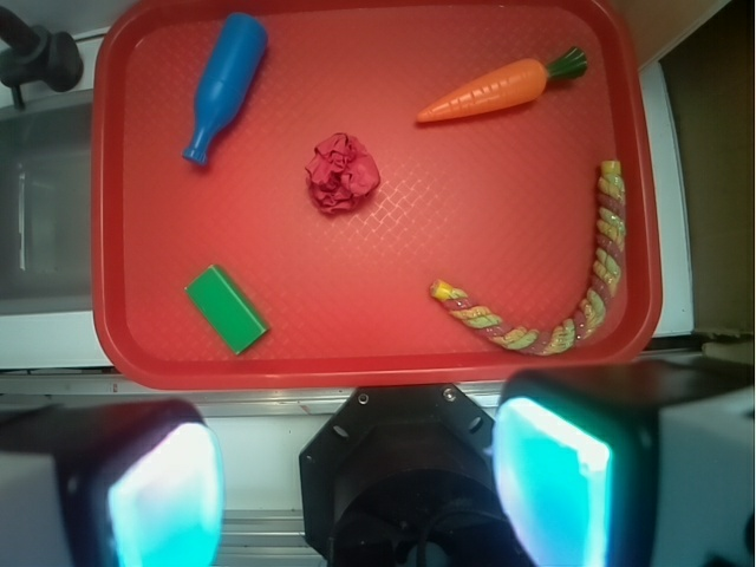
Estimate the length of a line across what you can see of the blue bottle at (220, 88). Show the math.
Physical size: about 3.0 cm
Edges: (201, 80), (244, 98)
Size in the image = sqrt((244 - 201)^2 + (98 - 80)^2) = 47 px
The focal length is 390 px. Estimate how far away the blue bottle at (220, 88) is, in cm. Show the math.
Depth = focal length * physical size / size in the image = 390 * 3.0 / 47 = 24.9 cm
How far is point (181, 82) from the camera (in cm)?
28.9
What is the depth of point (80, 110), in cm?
29.7
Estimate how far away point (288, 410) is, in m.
0.28
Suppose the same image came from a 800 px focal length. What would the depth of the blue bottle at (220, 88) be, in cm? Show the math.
Depth = focal length * physical size / size in the image = 800 * 3.0 / 47 = 51.1 cm
